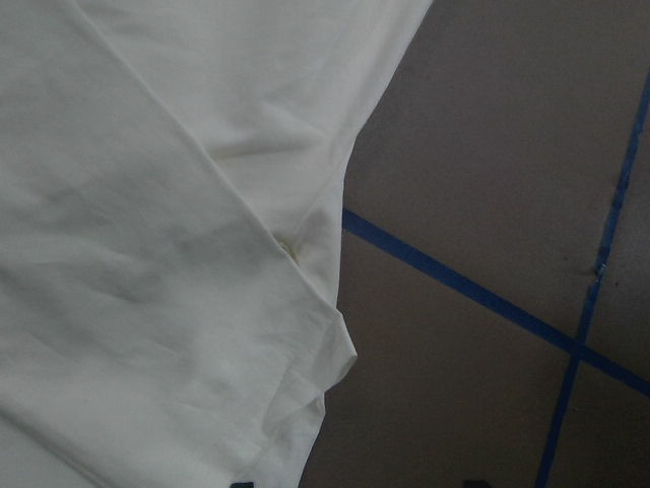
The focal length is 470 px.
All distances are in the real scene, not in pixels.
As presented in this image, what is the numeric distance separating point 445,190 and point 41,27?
8.23 inches

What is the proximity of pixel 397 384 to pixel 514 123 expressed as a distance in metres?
0.180

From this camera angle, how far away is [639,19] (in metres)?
0.366

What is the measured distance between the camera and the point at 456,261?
0.275 metres

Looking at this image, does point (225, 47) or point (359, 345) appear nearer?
point (225, 47)

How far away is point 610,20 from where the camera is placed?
35.1 cm

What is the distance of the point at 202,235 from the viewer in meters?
0.198

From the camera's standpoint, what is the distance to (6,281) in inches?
6.83

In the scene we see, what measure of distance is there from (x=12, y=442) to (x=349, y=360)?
0.139 meters

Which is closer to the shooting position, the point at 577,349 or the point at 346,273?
the point at 346,273

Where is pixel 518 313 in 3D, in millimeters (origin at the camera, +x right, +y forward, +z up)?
(120, 294, -42)

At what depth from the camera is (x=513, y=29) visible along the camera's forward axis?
1.004 feet

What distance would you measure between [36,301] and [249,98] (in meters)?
0.120

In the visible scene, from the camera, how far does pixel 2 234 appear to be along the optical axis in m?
0.174

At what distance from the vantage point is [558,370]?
30.7cm

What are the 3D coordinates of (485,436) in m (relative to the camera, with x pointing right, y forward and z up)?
(0.094, 0.277, -0.112)

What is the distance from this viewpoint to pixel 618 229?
1.118ft

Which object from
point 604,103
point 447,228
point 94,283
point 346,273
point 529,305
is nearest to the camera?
point 94,283

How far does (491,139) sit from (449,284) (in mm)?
95

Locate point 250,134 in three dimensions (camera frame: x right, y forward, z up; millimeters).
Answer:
(-34, 212, 50)

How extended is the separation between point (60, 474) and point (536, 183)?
0.299 m

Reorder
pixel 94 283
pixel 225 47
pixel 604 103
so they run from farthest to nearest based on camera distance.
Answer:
pixel 604 103
pixel 225 47
pixel 94 283

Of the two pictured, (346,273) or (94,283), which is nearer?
(94,283)
